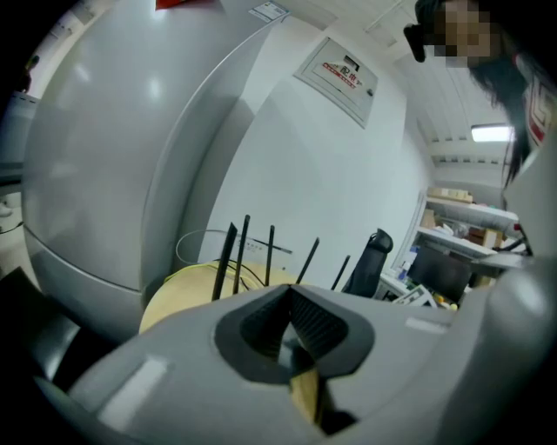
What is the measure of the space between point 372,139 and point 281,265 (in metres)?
0.86

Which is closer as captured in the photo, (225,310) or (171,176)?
(225,310)

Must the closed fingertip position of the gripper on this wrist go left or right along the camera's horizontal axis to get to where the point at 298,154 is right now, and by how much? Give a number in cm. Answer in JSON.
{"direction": "right", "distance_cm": 6.0}

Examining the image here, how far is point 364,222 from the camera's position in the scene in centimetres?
70.5

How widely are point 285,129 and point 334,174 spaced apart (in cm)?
30.4

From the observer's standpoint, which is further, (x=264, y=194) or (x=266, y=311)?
(x=264, y=194)

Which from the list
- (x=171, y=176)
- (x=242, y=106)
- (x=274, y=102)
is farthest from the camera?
(x=242, y=106)

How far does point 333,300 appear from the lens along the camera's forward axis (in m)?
0.07

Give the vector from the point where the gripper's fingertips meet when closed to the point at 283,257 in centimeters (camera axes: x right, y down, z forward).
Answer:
(-0.2, 12.0, 48.1)

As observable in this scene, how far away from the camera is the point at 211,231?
0.50 metres

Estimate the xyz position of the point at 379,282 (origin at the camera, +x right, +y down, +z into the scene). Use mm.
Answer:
(1031, 656, 1121)

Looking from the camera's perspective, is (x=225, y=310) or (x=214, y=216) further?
(x=214, y=216)

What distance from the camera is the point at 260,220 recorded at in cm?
54.8

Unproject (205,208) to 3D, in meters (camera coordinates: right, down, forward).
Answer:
(-0.406, -0.064, 0.640)

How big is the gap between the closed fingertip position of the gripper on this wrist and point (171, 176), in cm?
34.5

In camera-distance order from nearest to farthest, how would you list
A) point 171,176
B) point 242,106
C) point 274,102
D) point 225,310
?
point 225,310 < point 171,176 < point 274,102 < point 242,106

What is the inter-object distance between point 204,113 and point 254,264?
21.20 inches

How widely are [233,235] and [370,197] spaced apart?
786 millimetres

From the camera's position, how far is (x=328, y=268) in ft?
2.32

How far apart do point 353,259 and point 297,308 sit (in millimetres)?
813

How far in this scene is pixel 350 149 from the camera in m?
0.58

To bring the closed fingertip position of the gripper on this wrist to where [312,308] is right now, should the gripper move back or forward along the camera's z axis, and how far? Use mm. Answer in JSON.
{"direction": "back", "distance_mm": 36}

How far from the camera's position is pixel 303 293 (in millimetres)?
88

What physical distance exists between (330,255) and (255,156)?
0.61 metres

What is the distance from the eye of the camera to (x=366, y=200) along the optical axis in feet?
2.22

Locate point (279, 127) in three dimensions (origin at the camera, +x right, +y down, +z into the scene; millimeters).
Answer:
(-9, -386, 478)

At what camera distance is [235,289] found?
0.26 m
